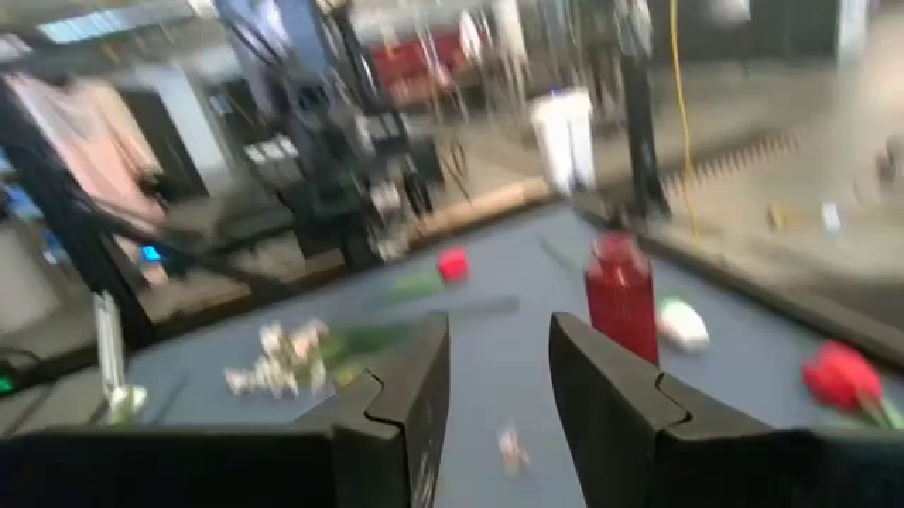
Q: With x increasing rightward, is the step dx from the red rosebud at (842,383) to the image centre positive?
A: no
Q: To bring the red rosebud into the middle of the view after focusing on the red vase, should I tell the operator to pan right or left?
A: right
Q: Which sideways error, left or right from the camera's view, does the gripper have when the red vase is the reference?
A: left
